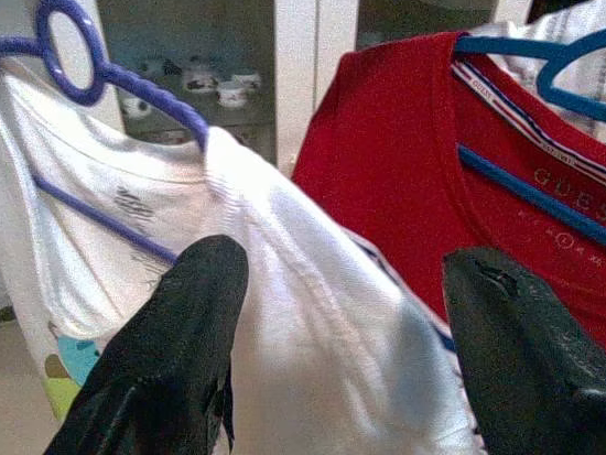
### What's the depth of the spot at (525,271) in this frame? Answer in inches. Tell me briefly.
From where the picture was taken, the spot at (525,271) is about 3 inches away.

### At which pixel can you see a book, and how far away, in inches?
This image doesn't seem to have a book in it.

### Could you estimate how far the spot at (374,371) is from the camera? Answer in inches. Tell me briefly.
The range from the camera to the spot at (374,371) is 6 inches.

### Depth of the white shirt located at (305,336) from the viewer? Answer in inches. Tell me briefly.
From the viewpoint of this photo, the white shirt located at (305,336) is 6 inches away.

